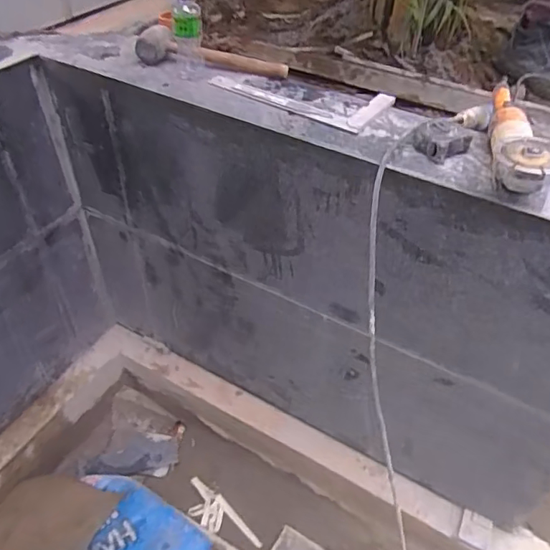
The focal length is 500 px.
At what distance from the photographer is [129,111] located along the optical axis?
1128 millimetres

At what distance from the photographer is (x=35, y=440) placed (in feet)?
5.019

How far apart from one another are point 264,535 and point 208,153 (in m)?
1.135

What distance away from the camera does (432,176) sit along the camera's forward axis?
33.33 inches

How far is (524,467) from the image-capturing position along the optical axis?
1116 mm

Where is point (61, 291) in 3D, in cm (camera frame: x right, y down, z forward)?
(-63.9, 4.9, 151.3)

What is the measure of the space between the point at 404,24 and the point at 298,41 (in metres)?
0.317

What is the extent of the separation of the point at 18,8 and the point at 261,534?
166.9 cm

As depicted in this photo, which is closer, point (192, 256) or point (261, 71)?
point (261, 71)

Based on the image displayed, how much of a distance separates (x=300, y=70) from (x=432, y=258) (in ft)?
2.317

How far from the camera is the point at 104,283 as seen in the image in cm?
165.4

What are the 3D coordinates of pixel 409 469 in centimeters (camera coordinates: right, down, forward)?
(37.0, 53.2, 137.8)

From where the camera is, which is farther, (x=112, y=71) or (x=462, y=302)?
(x=112, y=71)

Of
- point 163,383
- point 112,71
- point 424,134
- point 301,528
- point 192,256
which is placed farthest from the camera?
point 163,383

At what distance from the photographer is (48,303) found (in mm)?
1499

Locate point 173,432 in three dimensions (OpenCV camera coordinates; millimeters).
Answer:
(-349, 541, 1733)

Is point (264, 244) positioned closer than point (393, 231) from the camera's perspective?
No

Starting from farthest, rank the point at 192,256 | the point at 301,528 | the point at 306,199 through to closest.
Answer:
the point at 301,528 > the point at 192,256 > the point at 306,199

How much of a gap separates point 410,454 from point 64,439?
3.402 feet

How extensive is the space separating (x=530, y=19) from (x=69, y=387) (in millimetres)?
1706

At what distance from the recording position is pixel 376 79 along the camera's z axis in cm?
127.7

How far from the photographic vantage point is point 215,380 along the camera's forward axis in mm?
1635

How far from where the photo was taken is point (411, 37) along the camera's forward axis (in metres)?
1.286
